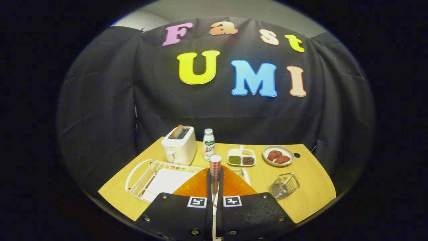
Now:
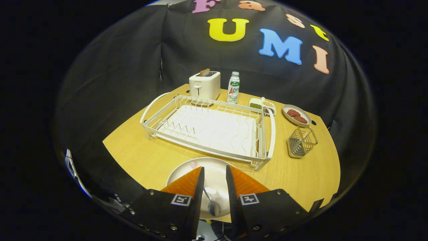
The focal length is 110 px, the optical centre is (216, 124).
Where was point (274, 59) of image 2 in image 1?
[248, 98]
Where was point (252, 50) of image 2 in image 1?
[225, 91]
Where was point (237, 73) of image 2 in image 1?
[210, 131]
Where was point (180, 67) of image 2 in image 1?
[154, 118]
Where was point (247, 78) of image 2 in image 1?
[223, 124]
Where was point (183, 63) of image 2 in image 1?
[157, 113]
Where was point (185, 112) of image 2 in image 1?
[165, 178]
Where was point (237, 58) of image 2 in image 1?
[211, 104]
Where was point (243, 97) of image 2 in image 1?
[221, 149]
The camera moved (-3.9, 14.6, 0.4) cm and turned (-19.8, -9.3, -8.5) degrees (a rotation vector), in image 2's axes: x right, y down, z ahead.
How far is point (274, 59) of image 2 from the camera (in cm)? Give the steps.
In image 1: (248, 98)
Lens distortion: too large to triangulate
Depth ~ 57.7 cm
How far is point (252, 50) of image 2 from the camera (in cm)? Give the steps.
In image 1: (225, 91)
Lens distortion: too large to triangulate
Depth ~ 57.3 cm
